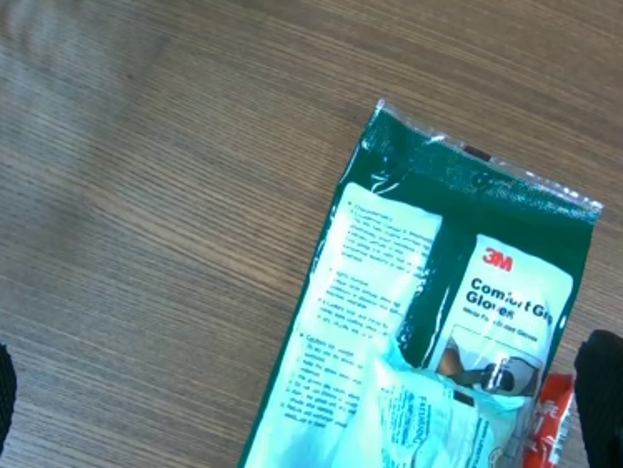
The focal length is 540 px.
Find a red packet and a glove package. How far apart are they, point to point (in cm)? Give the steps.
Red packet: at (548, 423), depth ≈ 25.0 cm
Glove package: at (378, 257), depth ≈ 26.5 cm
Offset across the image ≈ 10.8 cm
Depth offset = 26.5 - 25.0 = 1.5 cm
Straight-line distance = √(offset across the image² + depth offset²) = √(10.8² + 1.5²) = 10.9 cm
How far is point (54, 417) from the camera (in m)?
0.254
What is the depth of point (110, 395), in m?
0.258
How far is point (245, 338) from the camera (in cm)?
26.7
